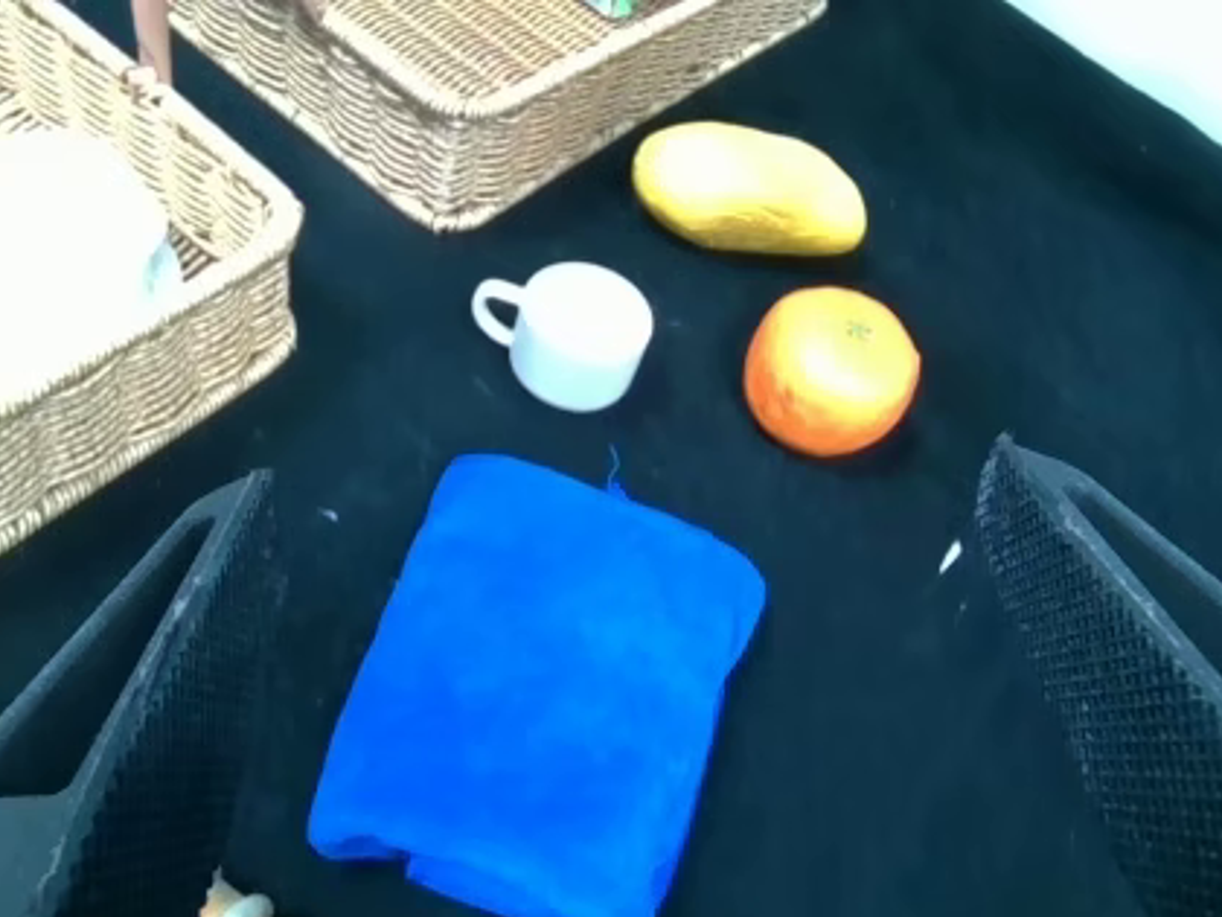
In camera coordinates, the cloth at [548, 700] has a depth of 29.8 centimetres.
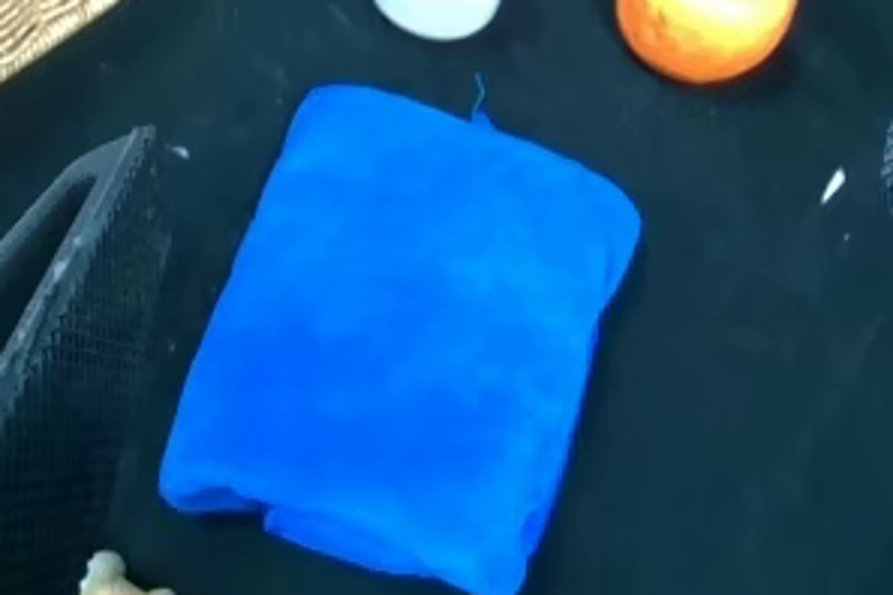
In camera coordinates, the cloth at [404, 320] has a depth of 29.6 centimetres.
